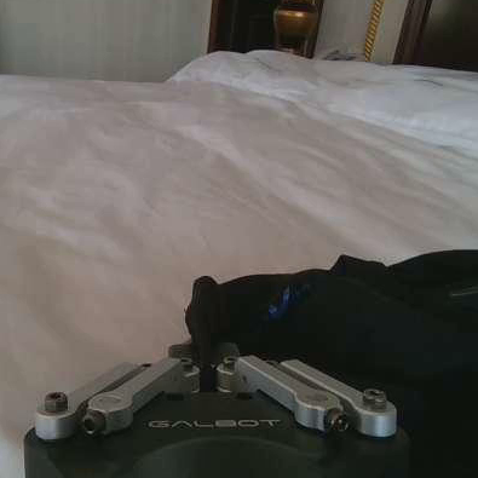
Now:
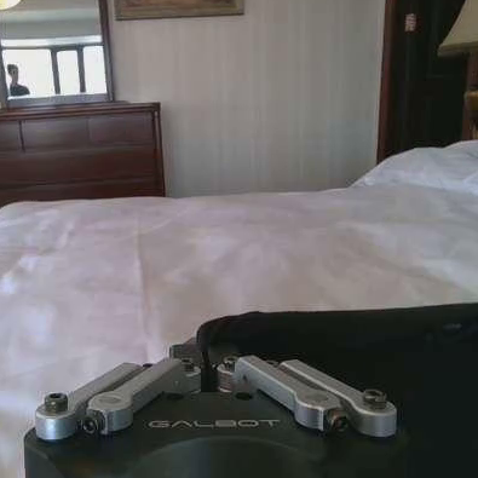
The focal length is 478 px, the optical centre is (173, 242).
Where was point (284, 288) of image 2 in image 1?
[58, 138]
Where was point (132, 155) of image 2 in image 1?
out of view
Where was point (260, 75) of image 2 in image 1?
out of view
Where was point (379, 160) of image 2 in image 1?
hidden
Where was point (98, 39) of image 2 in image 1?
out of view
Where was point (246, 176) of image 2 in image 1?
[79, 75]
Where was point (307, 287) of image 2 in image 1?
[78, 138]
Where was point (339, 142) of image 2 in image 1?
[172, 50]
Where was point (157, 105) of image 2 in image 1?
out of view
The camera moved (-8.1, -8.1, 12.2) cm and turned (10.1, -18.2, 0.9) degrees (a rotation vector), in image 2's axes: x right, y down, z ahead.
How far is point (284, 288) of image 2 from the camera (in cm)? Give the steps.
In image 1: (58, 138)
Lens distortion: small
With the camera's turn undone = (58, 138) rotated by (-10.1, 18.2, -0.9) degrees = (212, 227)
Shift in x = 212 - 284 = -72 px
Pixels from centre = 212 - 173 = 39 px
Depth = (focal length * move right - pixels from centre * move ahead) / shift = (478 * (-8.1) - 39 * 12.2) / (-72) = (-3871.8 - 475.8) / (-72) = -4347.6 / (-72) = 60.4 cm
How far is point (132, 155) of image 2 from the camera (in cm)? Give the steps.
In image 1: out of view, so can't triangulate
Estimated depth: about 263.4 cm
